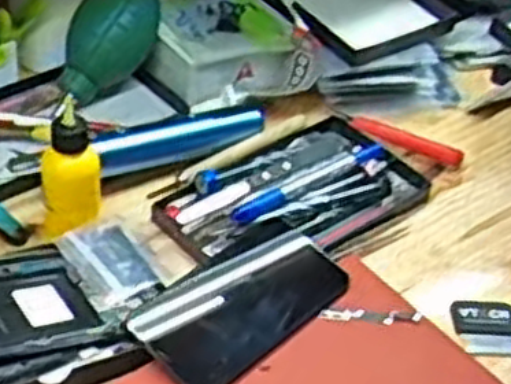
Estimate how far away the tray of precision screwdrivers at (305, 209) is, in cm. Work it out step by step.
Edges: (186, 252), (393, 153)
Physical size ~ 15.5 cm
Size in the image = sqrt((393 - 186)**2 + (252 - 153)**2) = 229 px
Focal length ~ 1000 px
Depth = focal length * physical size / size in the image = 1000 * 15.5 / 229 = 67.7 cm
